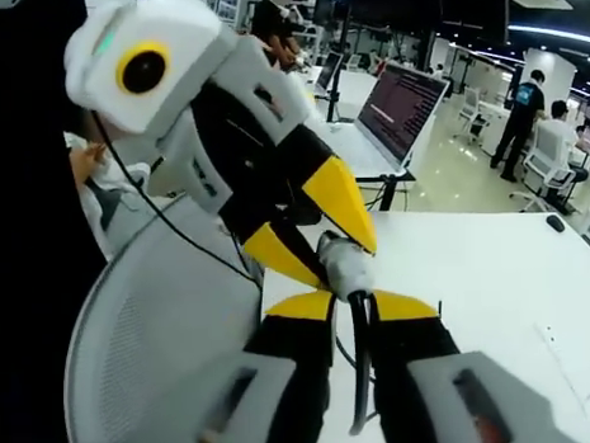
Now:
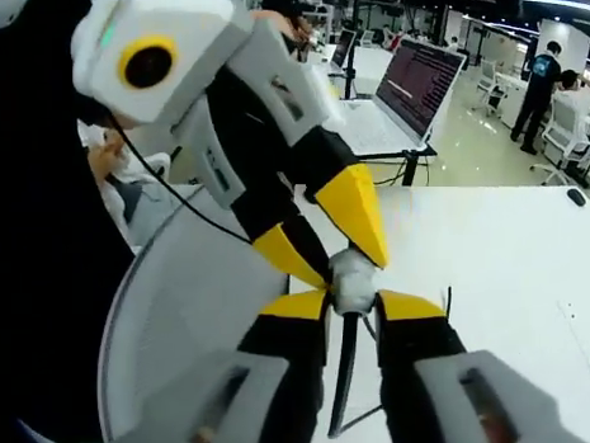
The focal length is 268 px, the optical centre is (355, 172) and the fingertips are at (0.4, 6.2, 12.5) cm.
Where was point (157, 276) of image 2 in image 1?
[129, 285]
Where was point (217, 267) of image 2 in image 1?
[189, 281]
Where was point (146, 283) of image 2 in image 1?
[117, 292]
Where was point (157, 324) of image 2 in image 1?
[126, 334]
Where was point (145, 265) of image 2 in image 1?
[116, 274]
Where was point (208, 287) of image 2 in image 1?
[179, 301]
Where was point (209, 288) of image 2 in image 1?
[181, 303]
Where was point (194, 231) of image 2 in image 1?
[167, 243]
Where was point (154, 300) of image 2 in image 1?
[123, 309]
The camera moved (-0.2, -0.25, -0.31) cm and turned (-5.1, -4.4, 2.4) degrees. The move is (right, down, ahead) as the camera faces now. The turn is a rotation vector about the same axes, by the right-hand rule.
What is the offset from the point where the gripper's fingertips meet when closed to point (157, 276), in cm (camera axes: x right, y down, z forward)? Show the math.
In image 1: (129, 285)
Lens distortion: too large to triangulate
Estimated depth ~ 20.4 cm
Right of the camera ~ -20.2 cm
Down from the camera ~ 10.6 cm
From the fingertips = (right, down, depth) - fingertips = (-20.2, 10.6, 20.4) - (0.4, 6.2, 12.5) = (-20.6, 4.4, 7.9) cm
Between the fingers? no
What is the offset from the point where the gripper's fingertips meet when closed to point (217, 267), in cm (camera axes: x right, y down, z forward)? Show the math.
In image 1: (189, 281)
Lens distortion: too large to triangulate
Estimated depth ~ 28.8 cm
Right of the camera ~ -17.2 cm
Down from the camera ~ 11.8 cm
From the fingertips = (right, down, depth) - fingertips = (-17.2, 11.8, 28.8) - (0.4, 6.2, 12.5) = (-17.6, 5.6, 16.3) cm
Between the fingers? no
